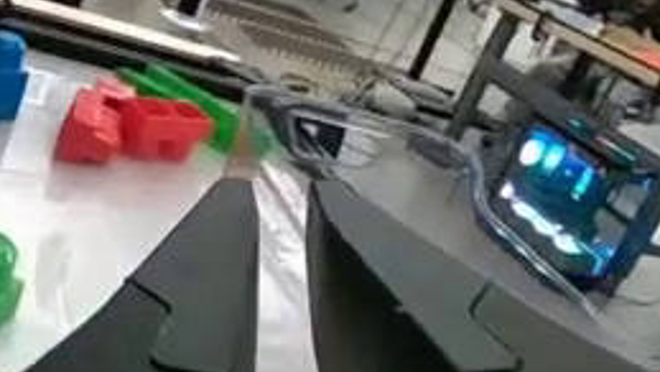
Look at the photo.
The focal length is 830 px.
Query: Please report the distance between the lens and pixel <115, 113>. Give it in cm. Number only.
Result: 59.1
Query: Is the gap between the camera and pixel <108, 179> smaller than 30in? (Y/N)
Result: Y
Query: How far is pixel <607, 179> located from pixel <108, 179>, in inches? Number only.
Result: 107.8
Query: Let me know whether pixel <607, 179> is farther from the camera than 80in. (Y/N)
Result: Y
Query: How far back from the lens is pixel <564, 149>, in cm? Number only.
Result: 321.9
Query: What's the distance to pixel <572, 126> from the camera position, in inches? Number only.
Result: 126.3
